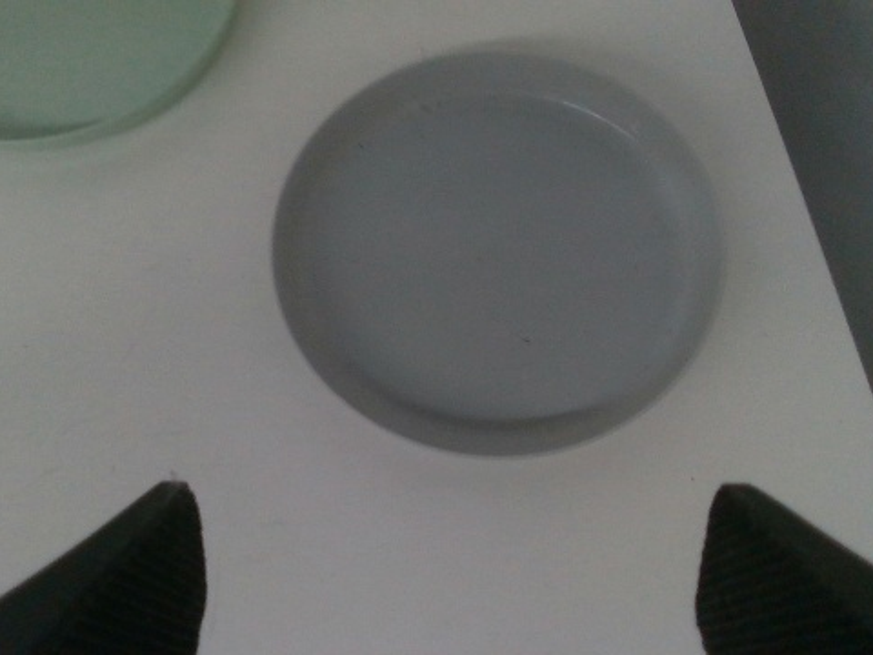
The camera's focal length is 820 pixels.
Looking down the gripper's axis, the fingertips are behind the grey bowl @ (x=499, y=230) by 26.0 cm.
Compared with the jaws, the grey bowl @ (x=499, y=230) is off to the right.
